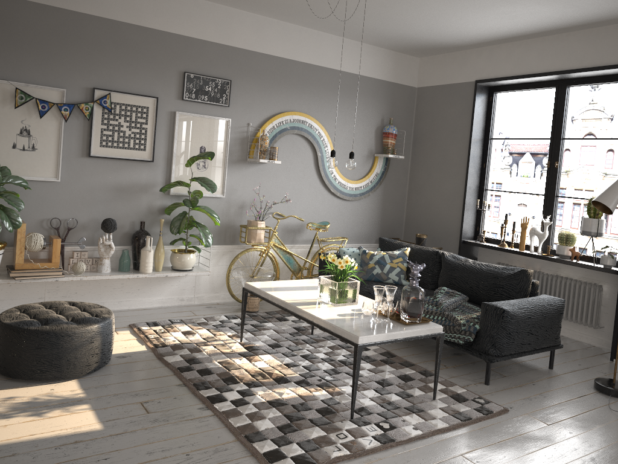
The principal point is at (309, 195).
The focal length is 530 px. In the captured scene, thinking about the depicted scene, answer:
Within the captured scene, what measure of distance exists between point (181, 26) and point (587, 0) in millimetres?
3551

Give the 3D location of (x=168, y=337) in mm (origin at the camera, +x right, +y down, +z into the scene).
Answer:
(-1117, 1129, 4252)

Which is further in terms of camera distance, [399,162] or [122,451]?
[399,162]

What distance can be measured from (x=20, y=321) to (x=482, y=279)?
350cm

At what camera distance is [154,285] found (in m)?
5.16

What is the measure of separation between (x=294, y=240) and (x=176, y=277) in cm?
140

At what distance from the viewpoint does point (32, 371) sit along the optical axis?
3.24 meters

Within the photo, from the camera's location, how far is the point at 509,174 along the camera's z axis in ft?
135

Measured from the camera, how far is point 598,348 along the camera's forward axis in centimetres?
506

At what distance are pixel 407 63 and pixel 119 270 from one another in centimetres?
424

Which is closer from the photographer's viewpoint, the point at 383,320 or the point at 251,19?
the point at 383,320

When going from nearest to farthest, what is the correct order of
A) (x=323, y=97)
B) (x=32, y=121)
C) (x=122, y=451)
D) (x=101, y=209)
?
1. (x=122, y=451)
2. (x=32, y=121)
3. (x=101, y=209)
4. (x=323, y=97)

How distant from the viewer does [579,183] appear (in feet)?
120

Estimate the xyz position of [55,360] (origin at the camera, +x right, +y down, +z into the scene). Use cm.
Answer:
(-155, 101, 327)

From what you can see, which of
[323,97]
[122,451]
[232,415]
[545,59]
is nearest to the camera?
[122,451]

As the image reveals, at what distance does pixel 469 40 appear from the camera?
5.80 meters

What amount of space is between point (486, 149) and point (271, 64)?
265 centimetres

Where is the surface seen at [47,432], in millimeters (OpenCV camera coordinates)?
(-1326, 1204, 2712)

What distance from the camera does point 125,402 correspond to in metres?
3.12

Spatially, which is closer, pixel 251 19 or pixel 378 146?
pixel 251 19

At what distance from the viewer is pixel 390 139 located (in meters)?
6.47

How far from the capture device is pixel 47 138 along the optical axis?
4.50 metres

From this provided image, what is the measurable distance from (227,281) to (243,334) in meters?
0.96
